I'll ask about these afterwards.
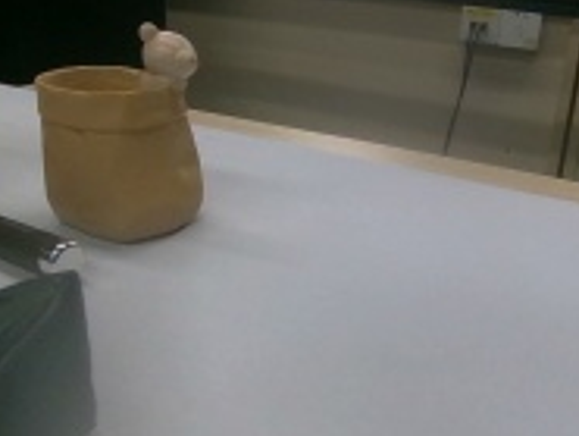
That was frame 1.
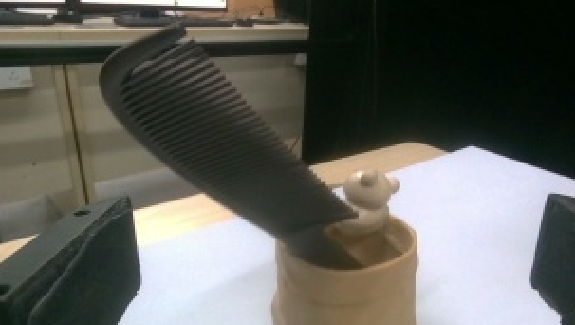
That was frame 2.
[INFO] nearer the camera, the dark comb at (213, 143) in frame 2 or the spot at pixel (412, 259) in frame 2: dark comb at (213, 143) in frame 2
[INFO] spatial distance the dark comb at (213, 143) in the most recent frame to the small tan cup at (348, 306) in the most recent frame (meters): 0.11
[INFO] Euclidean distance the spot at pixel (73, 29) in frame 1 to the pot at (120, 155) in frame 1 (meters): 1.07
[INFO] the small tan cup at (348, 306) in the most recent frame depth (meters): 0.19
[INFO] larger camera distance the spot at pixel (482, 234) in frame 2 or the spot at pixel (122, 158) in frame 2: spot at pixel (122, 158) in frame 2
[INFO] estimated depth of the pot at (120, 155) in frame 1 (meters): 0.35
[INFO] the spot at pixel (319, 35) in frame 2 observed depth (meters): 1.32
